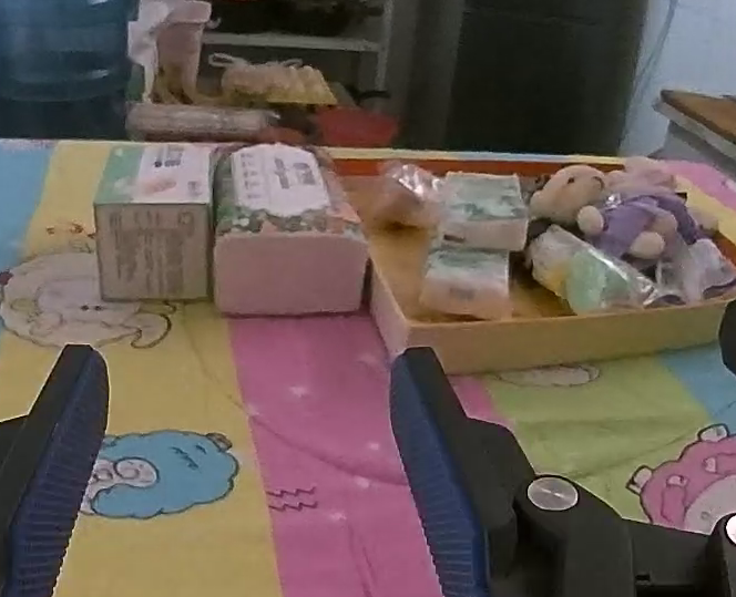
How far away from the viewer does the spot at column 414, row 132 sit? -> 242.7 centimetres
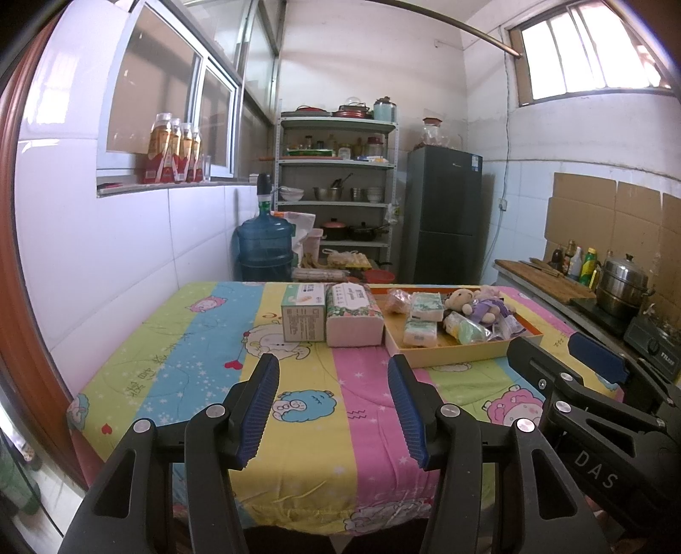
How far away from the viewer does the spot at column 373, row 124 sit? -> 187.6 centimetres
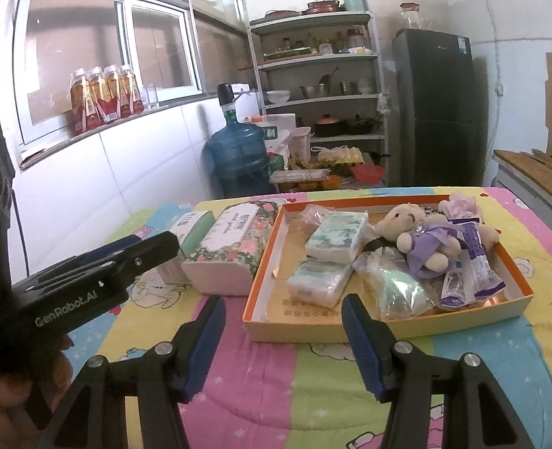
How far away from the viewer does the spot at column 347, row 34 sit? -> 162.8 centimetres
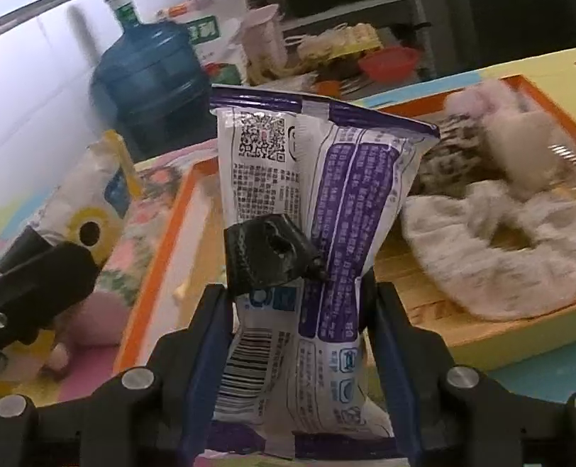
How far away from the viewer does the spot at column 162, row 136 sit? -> 108.9 centimetres
